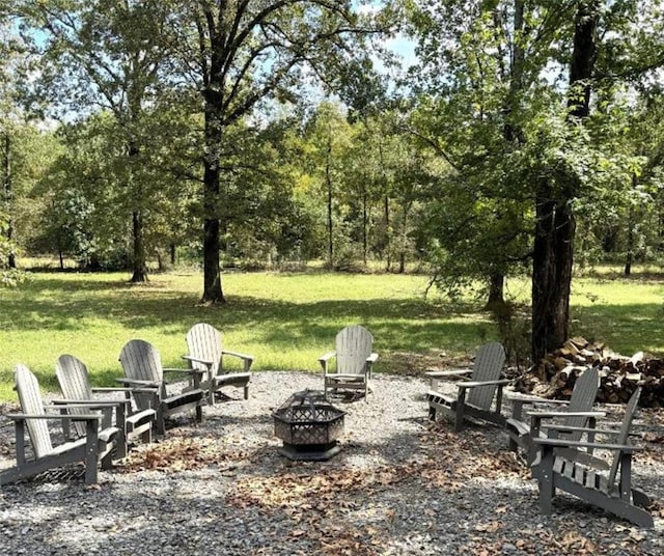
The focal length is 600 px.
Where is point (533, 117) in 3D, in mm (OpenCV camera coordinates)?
(2380, -1890, 7039)

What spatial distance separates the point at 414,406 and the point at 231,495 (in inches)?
121

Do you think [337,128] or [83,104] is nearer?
[83,104]

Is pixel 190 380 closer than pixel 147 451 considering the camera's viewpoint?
No

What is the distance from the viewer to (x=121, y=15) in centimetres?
1455

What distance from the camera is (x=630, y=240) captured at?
34.9 feet

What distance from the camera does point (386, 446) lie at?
5.21m

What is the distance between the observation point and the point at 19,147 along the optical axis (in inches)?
1087

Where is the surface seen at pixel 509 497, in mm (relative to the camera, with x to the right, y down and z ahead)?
(1198, 1478, 4020)

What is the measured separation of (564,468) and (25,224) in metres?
29.9

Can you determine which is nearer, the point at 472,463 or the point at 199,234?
the point at 472,463

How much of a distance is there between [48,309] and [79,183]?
5947 mm

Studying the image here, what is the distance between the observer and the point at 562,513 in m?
3.72

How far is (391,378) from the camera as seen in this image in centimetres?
816

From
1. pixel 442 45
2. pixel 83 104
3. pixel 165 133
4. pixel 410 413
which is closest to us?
pixel 410 413

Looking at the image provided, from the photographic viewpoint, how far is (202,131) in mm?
16047

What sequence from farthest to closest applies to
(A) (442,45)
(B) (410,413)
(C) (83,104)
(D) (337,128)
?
(D) (337,128) → (C) (83,104) → (A) (442,45) → (B) (410,413)

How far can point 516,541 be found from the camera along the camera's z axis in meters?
3.35

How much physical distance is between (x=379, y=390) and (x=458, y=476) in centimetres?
297

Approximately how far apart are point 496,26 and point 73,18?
572 inches

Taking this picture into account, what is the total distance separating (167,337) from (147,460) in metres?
6.53

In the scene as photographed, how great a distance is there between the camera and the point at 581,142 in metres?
6.83

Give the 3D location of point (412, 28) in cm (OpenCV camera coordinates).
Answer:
(207, -643, 1539)
